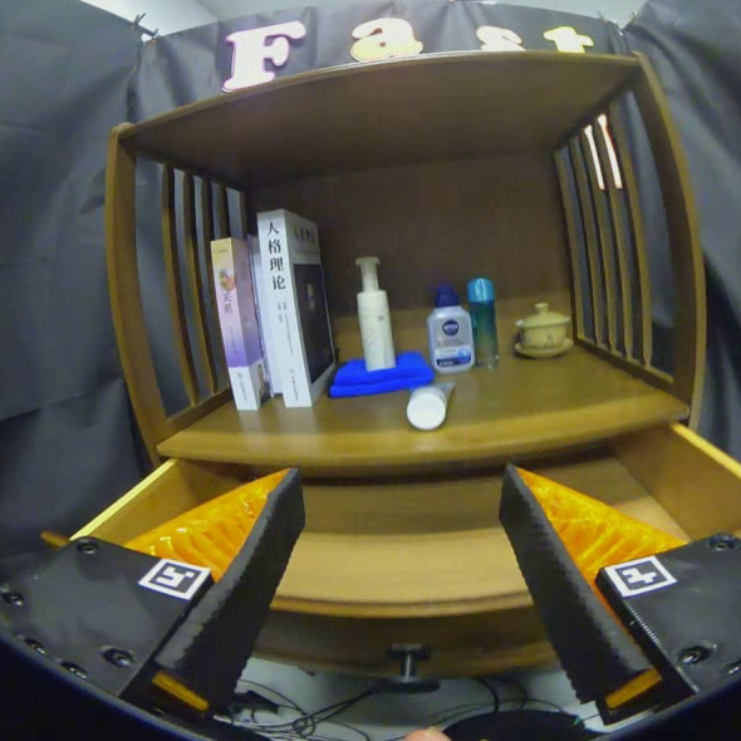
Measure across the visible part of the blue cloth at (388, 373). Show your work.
Physical size ≈ 13.0 cm
Edge pixels: (331, 381), (431, 368)
Size in pixels = sqrt((431 - 331)^2 + (381 - 368)^2) = 101 px
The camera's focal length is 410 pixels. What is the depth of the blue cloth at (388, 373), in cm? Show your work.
Distance from the camera = focal length * physical size / size in pixels = 410 * 13.0 / 101 = 52.8 cm
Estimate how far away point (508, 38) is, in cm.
111.2
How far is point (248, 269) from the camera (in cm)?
48.7
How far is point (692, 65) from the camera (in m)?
0.847
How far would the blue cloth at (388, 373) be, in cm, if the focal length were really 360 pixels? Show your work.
Distance from the camera = focal length * physical size / size in pixels = 360 * 13.0 / 101 = 46.3 cm
